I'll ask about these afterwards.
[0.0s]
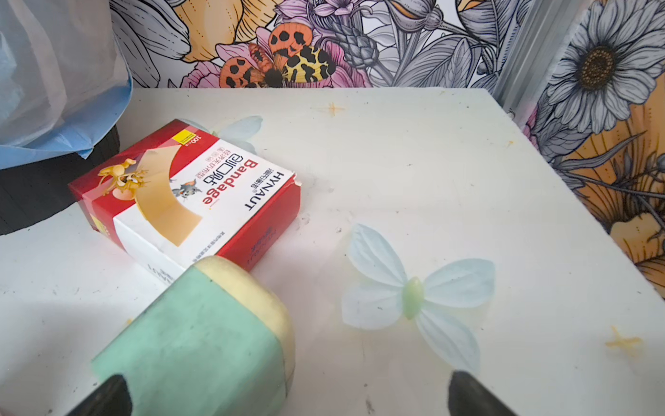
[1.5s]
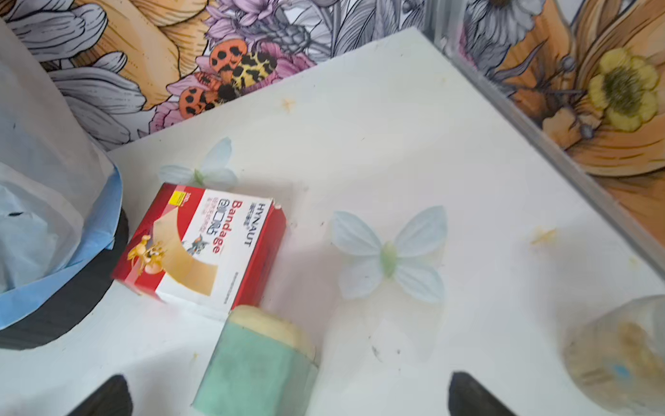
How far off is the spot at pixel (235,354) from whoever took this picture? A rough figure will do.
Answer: 19cm
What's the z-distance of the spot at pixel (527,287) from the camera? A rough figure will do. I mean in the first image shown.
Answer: 24cm
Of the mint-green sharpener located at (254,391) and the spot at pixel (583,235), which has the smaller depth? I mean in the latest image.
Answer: the mint-green sharpener located at (254,391)
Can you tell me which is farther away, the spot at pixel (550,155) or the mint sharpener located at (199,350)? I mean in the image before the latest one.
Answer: the spot at pixel (550,155)
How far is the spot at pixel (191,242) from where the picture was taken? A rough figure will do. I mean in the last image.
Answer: 27cm
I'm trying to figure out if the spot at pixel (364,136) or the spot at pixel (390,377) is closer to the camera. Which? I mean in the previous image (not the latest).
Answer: the spot at pixel (390,377)
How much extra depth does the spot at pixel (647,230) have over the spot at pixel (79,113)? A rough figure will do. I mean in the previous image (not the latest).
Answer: 11cm
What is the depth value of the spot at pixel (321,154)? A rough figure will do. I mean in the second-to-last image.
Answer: 32cm
